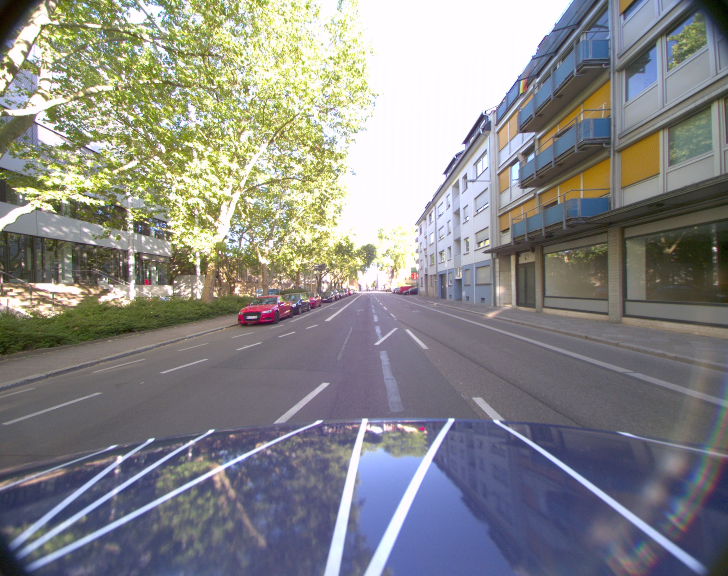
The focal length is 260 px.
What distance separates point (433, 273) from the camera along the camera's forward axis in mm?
34792

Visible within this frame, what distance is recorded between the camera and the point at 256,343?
8498 millimetres

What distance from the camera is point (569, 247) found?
1111cm

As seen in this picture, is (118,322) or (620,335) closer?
(620,335)

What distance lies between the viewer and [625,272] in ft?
28.7

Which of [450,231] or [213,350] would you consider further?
[450,231]

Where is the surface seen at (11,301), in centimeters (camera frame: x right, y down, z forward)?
(-1593, 46, 1150)

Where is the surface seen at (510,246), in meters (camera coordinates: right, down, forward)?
(7.87, -2.40, 13.90)

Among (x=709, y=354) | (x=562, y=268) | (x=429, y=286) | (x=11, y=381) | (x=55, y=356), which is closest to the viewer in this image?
(x=11, y=381)

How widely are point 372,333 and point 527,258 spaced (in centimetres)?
1047

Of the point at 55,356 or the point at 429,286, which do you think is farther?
the point at 429,286

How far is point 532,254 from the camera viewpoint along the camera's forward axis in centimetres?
1374

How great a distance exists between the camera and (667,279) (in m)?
12.7

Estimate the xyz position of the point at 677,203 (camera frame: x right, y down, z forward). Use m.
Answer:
(7.90, -2.21, 6.47)

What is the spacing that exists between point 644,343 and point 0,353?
638 inches

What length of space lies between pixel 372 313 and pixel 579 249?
10.9 meters

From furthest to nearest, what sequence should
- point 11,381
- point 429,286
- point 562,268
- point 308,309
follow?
point 429,286, point 308,309, point 562,268, point 11,381

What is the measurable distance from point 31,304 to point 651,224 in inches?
949

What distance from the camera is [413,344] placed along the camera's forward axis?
24.6ft

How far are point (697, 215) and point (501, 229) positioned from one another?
33.6ft

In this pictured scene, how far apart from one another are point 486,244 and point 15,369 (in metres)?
22.3

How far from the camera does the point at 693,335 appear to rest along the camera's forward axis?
6918 millimetres

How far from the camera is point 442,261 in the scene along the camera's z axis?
31291 millimetres
